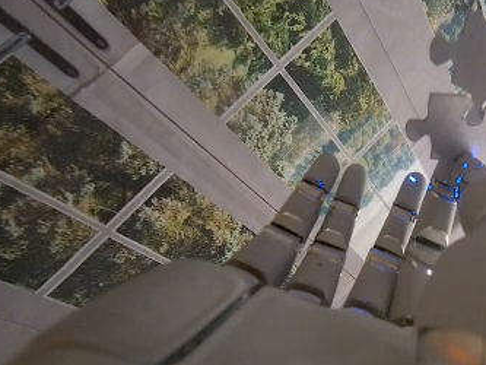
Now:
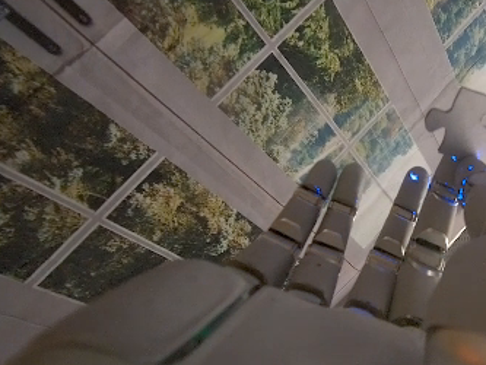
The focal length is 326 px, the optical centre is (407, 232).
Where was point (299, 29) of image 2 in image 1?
[306, 51]
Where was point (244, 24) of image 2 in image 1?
[253, 46]
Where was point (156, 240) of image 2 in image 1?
[163, 251]
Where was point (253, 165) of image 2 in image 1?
[258, 180]
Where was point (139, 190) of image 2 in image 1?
[148, 204]
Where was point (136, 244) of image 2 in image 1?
[143, 256]
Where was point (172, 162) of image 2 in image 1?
[181, 178]
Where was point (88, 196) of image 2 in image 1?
[99, 210]
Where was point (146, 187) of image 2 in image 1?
[155, 201]
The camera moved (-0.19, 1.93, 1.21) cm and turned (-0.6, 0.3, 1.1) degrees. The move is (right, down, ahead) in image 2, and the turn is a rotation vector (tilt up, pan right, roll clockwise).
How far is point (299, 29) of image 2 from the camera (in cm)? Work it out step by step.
In image 1: (306, 51)
Lens distortion: small, but non-square pixels can throw off triangulation
Estimated depth ≈ 49.2 cm
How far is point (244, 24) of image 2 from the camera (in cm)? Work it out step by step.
In image 1: (253, 46)
Lens distortion: small, but non-square pixels can throw off triangulation
Estimated depth ≈ 45.1 cm
